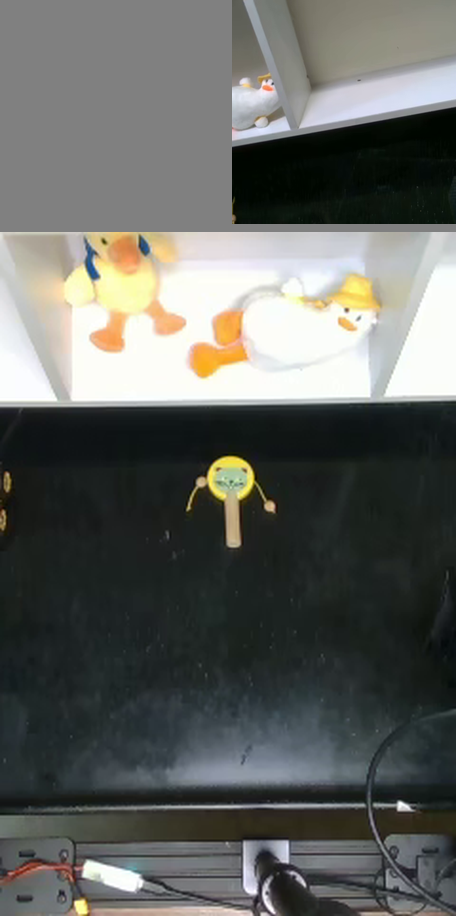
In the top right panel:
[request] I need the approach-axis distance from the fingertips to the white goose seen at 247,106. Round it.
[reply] 9 inches forward.
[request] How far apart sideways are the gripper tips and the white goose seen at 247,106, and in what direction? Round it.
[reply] Around 6 inches left.
